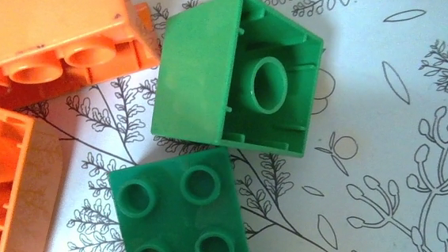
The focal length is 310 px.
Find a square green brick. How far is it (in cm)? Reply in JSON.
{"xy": [237, 85], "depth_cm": 7.3}
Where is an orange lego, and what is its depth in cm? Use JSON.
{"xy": [45, 40], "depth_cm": 6.6}
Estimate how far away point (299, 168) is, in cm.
9.3
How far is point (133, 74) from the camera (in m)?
0.10
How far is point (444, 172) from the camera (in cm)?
8.8
